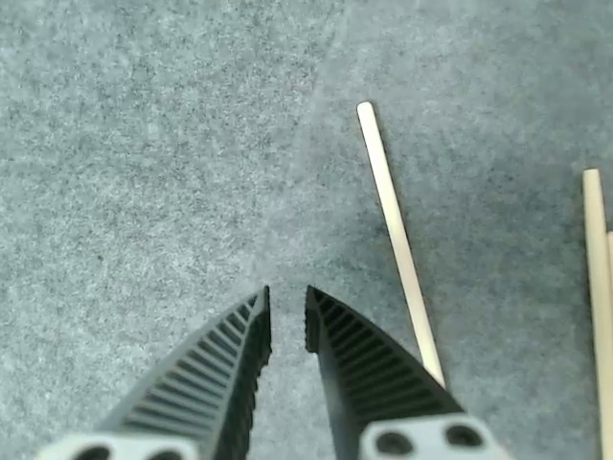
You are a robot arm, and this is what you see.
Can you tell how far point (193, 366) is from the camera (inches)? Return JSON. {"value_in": 3.8}
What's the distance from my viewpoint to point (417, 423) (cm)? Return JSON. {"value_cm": 7.2}
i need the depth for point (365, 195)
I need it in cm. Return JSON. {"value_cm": 16.5}
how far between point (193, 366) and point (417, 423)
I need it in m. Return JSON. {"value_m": 0.049}
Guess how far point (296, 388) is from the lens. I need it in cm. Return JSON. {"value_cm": 17.1}
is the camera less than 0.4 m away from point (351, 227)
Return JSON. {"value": true}
